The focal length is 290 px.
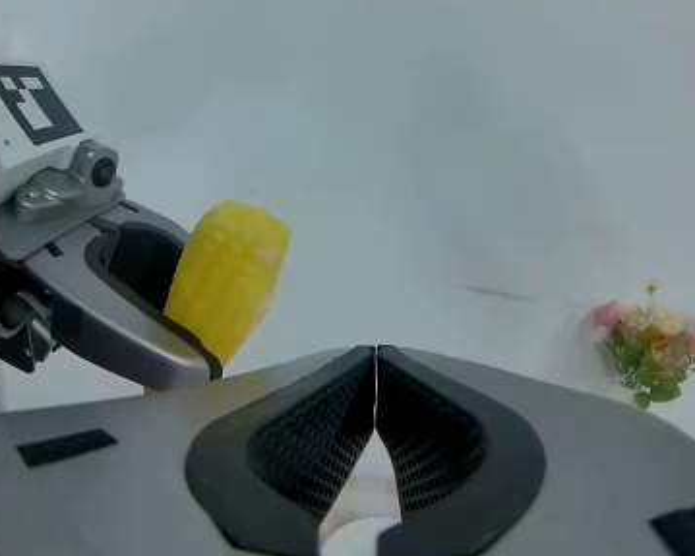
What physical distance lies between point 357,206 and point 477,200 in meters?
0.158

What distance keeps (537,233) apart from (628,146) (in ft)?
0.705

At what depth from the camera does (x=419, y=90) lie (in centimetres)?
32.3

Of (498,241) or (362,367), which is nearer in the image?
(362,367)

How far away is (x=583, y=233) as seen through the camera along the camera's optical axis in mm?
325

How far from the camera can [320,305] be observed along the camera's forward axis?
0.400 metres

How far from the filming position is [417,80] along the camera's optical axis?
1.052 feet

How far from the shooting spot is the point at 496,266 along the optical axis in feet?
1.163

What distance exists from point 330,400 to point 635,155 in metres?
0.519

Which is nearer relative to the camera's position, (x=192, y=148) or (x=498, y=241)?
(x=498, y=241)

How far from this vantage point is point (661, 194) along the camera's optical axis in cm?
28.9

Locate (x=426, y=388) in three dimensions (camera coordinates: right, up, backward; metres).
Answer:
(0.022, -0.033, -0.085)

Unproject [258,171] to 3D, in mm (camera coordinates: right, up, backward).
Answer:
(-126, 141, -379)

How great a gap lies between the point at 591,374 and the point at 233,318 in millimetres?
492

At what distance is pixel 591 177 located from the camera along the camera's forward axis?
307 millimetres

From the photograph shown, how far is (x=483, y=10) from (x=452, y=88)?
0.150 m

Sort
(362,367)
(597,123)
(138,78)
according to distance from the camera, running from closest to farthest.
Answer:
(362,367), (597,123), (138,78)

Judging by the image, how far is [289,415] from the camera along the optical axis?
7.9 cm

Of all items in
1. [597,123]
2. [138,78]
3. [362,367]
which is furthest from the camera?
[138,78]

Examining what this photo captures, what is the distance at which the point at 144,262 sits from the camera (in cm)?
17.3

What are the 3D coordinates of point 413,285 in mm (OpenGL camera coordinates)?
(84, -12, -376)

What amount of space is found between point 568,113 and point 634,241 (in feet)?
0.722

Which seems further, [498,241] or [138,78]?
[138,78]
